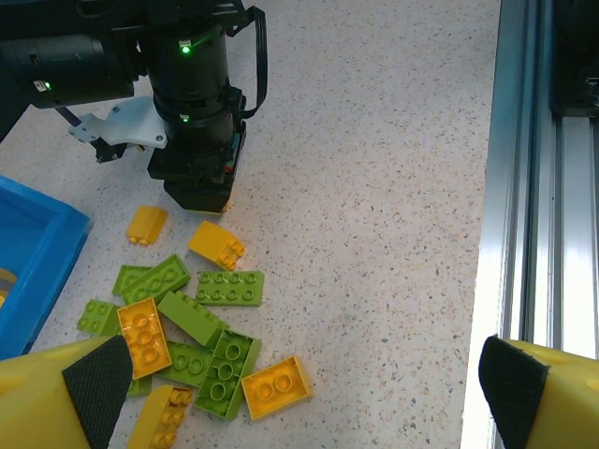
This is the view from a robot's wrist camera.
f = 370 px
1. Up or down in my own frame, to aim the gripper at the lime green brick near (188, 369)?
down
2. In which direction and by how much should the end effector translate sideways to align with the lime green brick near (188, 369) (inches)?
left: 4.0
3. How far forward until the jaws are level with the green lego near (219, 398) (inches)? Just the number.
5.0
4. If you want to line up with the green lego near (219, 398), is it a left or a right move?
left
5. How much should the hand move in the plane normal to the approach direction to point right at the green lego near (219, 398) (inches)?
left: 2.7 and down: 7.2
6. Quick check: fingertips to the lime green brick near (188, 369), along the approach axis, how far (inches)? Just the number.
6.1
